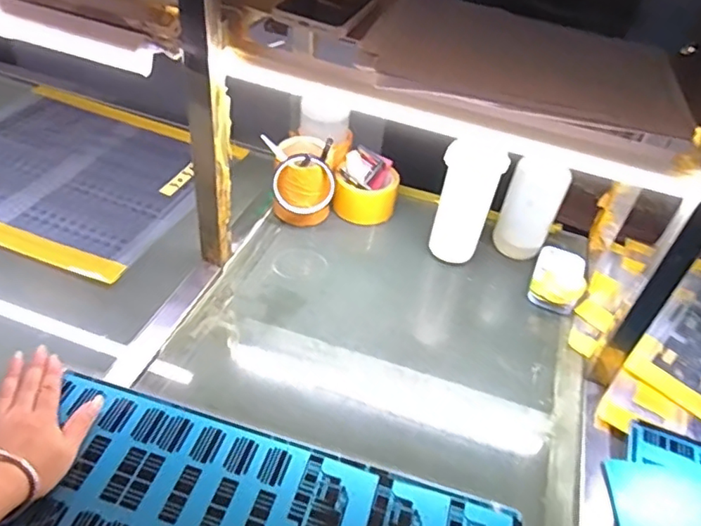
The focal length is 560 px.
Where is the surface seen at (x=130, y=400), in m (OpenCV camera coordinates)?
(-0.223, 0.139, 0.576)

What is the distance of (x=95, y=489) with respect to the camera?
507 millimetres

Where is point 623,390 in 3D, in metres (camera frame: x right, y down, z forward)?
(0.320, 0.149, 0.653)

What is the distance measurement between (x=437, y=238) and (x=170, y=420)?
0.419 meters

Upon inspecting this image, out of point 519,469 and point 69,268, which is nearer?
point 519,469

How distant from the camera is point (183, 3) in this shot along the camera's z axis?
52.0cm

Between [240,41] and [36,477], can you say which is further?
[240,41]

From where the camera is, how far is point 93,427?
1.776 feet

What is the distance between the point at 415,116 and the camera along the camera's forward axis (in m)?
0.815

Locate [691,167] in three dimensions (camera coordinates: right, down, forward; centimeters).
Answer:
(31.1, -8.7, 50.7)

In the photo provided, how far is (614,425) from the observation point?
0.623m

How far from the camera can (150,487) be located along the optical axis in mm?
514

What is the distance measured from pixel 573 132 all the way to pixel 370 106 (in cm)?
35.5

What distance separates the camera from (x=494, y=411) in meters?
0.618

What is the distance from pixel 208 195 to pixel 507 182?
40.7 cm

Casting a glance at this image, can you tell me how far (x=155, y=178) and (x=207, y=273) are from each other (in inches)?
8.39

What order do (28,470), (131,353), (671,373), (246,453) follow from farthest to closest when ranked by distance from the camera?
(671,373) → (131,353) → (246,453) → (28,470)

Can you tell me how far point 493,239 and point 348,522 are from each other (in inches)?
18.00

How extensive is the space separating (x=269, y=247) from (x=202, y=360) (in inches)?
9.67

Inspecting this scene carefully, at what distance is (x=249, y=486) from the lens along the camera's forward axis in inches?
20.72

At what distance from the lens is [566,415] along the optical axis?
24.66 inches

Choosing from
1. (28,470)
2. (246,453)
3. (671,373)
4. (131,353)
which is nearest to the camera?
(28,470)

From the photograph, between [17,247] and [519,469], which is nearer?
[519,469]
